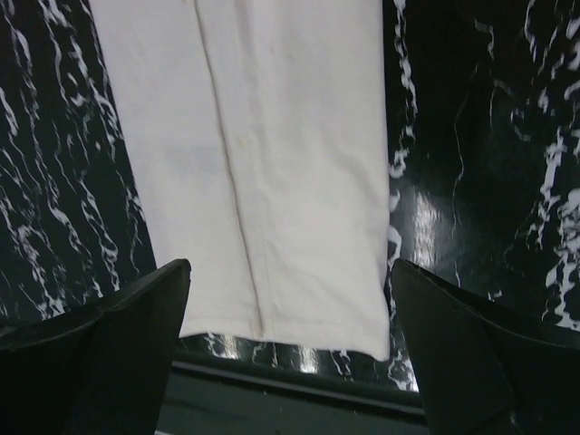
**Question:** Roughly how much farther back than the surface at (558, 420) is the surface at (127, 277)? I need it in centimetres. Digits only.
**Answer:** 37.3

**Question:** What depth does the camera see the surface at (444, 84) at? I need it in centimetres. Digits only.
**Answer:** 25.3

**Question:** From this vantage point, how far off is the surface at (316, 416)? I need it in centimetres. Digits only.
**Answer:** 41.2

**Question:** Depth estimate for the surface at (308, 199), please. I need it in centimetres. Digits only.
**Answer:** 31.4

